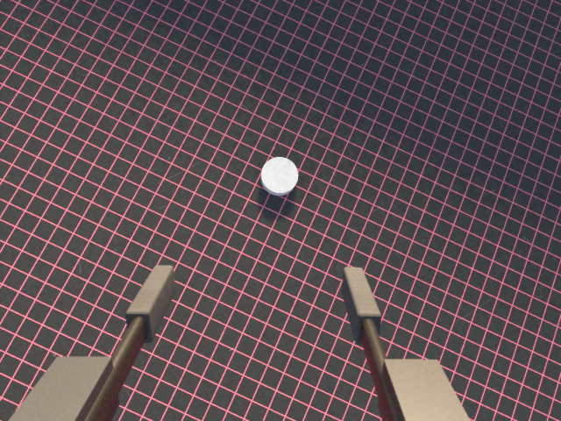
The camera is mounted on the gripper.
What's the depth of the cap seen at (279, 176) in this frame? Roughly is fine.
34 centimeters
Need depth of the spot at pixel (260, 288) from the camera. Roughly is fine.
34 centimeters
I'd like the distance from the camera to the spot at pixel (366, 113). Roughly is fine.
37 centimeters
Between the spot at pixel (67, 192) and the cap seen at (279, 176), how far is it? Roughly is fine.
18 centimeters
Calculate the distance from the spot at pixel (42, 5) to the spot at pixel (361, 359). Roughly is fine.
43 centimeters
